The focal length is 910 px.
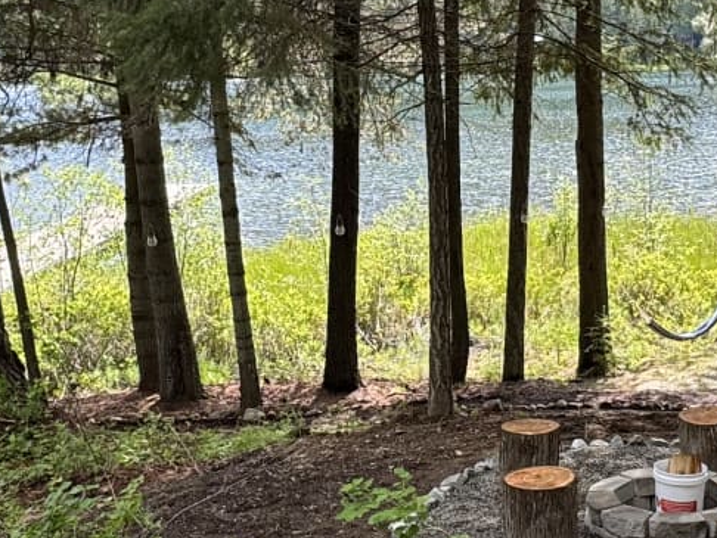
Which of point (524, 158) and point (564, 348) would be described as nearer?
point (524, 158)

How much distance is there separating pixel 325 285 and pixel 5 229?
426 cm

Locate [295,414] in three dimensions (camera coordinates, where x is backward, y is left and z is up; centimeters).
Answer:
(-589, 37, -92)

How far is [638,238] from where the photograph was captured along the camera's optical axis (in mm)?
10123

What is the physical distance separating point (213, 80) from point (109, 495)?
2185 millimetres

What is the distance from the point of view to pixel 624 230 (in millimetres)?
10410

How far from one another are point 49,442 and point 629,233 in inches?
292

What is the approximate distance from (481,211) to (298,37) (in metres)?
8.51

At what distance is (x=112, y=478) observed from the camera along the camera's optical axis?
4422 mm

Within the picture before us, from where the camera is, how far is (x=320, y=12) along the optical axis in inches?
194

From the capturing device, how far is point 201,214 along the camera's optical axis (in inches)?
446

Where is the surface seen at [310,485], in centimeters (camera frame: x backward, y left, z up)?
(-419, 20, -97)

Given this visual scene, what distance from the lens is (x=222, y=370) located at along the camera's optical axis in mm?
8807

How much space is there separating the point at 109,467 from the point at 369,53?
275 centimetres

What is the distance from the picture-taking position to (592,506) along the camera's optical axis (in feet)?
11.3

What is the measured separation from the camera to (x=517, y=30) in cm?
577

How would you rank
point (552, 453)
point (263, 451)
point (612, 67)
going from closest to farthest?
point (552, 453), point (263, 451), point (612, 67)

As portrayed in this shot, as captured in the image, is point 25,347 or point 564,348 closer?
point 25,347

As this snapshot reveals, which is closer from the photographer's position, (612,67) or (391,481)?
(391,481)

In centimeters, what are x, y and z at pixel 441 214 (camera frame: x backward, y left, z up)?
(-501, -47, 30)

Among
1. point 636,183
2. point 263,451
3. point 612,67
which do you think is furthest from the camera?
point 636,183

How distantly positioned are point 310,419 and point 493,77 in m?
2.52

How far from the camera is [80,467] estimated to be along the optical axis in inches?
164
